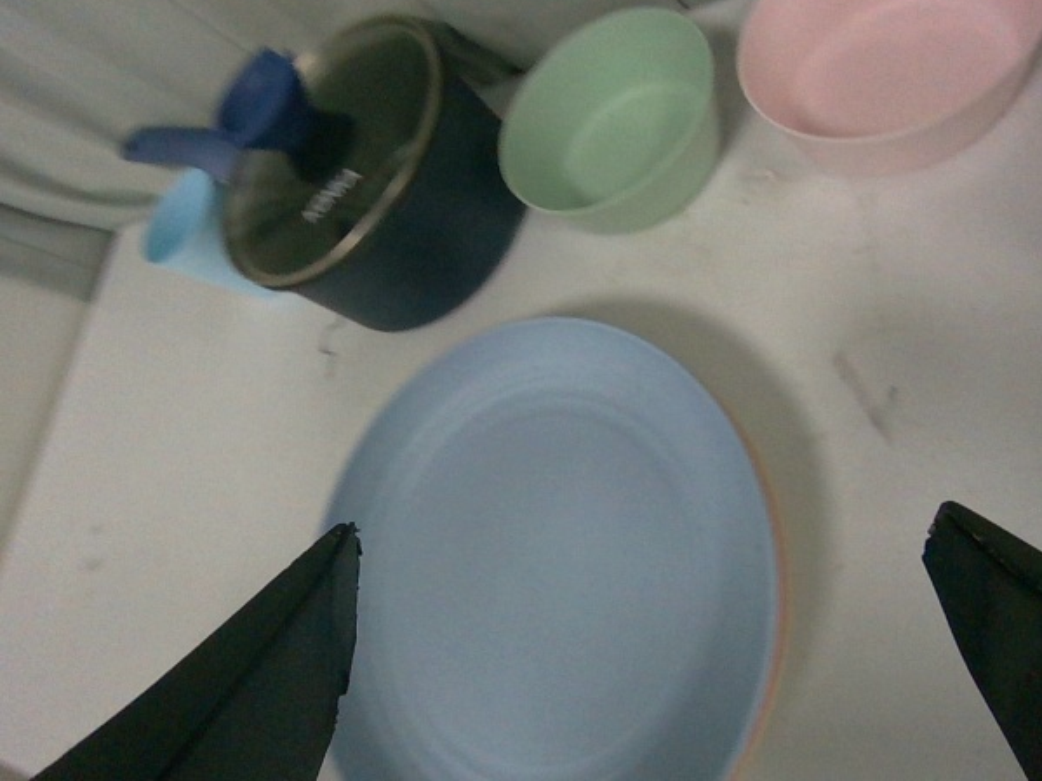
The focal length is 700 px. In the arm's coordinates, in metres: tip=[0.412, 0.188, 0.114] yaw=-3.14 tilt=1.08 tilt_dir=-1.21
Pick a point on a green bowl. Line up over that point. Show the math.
Green bowl: at (609, 141)
Spot straight below the gripper: (865, 634)
Error right in the picture ≈ -0.087 m
Error up in the picture ≈ 0.258 m
Picture right, in the arm's axes = (cos(yaw), sin(yaw)) = (cos(-3.14), sin(-3.14)) = (-1.000, -0.002)
Picture up, in the arm's axes = (-sin(yaw), cos(yaw)) = (0.002, -1.000)
Move = error right × picture right + error up × picture up = -0.087 × (-1.000, -0.002) + 0.258 × (0.002, -1.000) = (0.088, -0.258) m
New position = tip + move = (0.412, 0.188) + (0.088, -0.258) = (0.500, -0.070) m
Distance to move = √(0.088² + (-0.258)²) = 0.273 m
Lined up before the move (within 0.02 m)? 0.273 ≥ 0.02, so no
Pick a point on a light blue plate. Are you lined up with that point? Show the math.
Light blue plate: at (550, 494)
Spot straight below the gripper: (865, 634)
Error right in the picture ≈ -0.126 m
Error up in the picture ≈ 0.065 m
Picture right, in the arm's axes = (cos(yaw), sin(yaw)) = (cos(-3.14), sin(-3.14)) = (-1.000, -0.002)
Picture up, in the arm's axes = (-sin(yaw), cos(yaw)) = (0.002, -1.000)
Move = error right × picture right + error up × picture up = -0.126 × (-1.000, -0.002) + 0.065 × (0.002, -1.000) = (0.126, -0.065) m
New position = tip + move = (0.412, 0.188) + (0.126, -0.065) = (0.538, 0.123) m
Distance to move = √(0.126² + (-0.065)²) = 0.142 m
Lined up (within 0.02 m)? 0.142 ≥ 0.02, so no
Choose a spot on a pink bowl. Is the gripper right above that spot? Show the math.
Pink bowl: at (882, 54)
Spot straight below the gripper: (865, 634)
Error right in the picture ≈ 0.052 m
Error up in the picture ≈ 0.248 m
Picture right, in the arm's axes = (cos(yaw), sin(yaw)) = (cos(-3.14), sin(-3.14)) = (-1.000, -0.002)
Picture up, in the arm's axes = (-sin(yaw), cos(yaw)) = (0.002, -1.000)
Move = error right × picture right + error up × picture up = 0.052 × (-1.000, -0.002) + 0.248 × (0.002, -1.000) = (-0.052, -0.248) m
New position = tip + move = (0.412, 0.188) + (-0.052, -0.248) = (0.360, -0.060) m
Distance to move = √((-0.052)² + (-0.248)²) = 0.253 m
Lined up (within 0.02 m)? 0.253 ≥ 0.02, so no
